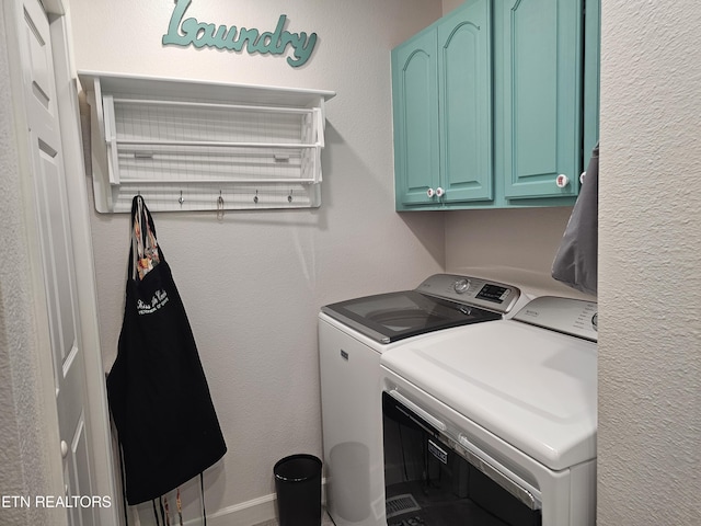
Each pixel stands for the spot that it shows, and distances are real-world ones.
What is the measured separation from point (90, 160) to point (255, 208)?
646 mm

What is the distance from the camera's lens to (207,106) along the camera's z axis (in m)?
1.78

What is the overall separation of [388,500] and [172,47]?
187 centimetres

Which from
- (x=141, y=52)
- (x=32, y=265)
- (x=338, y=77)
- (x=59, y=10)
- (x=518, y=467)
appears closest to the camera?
(x=32, y=265)

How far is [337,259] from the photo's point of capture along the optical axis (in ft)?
7.24

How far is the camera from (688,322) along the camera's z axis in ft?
2.23

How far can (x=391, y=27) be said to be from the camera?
7.20 ft

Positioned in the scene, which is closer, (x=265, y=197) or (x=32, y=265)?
(x=32, y=265)

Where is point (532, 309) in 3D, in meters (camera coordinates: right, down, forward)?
(0.69, 0.18, 1.76)

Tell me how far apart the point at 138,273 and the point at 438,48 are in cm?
148

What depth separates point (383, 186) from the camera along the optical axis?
2.27 meters

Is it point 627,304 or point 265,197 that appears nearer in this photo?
point 627,304

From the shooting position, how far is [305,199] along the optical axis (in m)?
2.10

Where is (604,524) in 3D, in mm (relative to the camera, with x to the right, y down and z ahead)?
(467, 481, 859)

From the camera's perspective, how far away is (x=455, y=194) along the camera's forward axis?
1874 mm

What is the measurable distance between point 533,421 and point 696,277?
1.59 feet

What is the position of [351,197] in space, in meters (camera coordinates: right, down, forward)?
(0.00, -0.31, 2.21)

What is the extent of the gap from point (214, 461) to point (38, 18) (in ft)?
5.47

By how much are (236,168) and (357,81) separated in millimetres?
702

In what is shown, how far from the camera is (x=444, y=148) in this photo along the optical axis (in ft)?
6.25

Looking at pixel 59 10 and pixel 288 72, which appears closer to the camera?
pixel 59 10

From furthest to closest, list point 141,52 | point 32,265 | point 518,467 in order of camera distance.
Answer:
point 141,52 > point 518,467 > point 32,265

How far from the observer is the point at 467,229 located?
7.46ft
